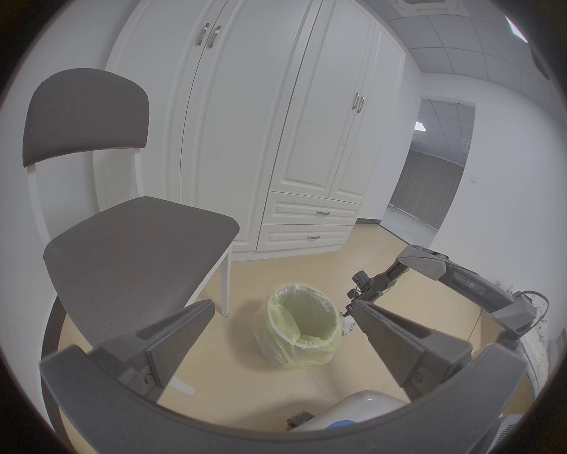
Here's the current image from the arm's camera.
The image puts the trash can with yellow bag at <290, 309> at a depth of 51.6 cm.
